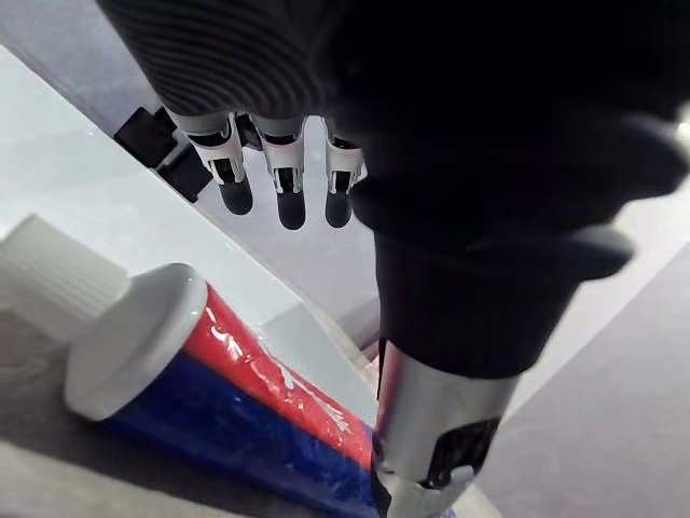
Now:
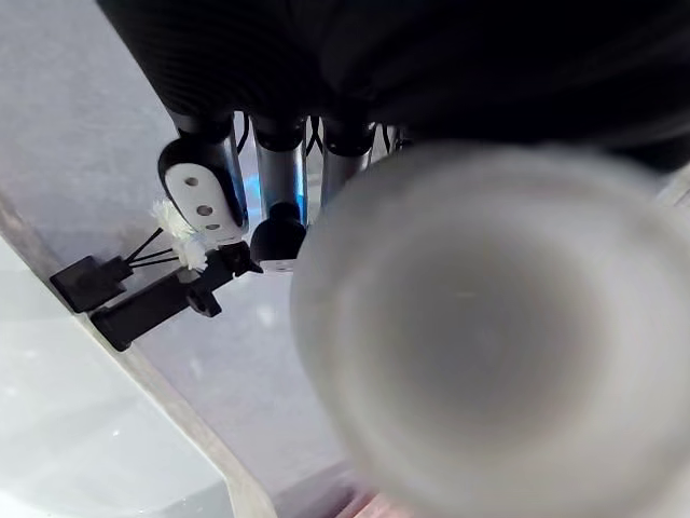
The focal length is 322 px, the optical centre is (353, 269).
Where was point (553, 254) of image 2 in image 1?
out of view
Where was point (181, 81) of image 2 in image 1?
on the gripper
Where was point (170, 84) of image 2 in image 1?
on the gripper
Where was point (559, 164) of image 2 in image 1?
out of view
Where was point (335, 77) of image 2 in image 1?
on the gripper
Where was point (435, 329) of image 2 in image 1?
out of view
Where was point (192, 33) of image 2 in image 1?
on the gripper
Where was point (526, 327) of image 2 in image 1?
out of view
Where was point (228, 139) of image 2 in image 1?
on the gripper
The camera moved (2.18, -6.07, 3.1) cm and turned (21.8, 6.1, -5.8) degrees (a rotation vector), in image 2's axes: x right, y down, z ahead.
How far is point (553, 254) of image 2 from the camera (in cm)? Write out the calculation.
In image 1: out of view, so can't triangulate
Depth by eye ≈ 6.5 cm
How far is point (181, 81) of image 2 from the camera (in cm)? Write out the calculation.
In image 1: it moves with the camera, so can't triangulate
Depth by eye ≈ 6.5 cm
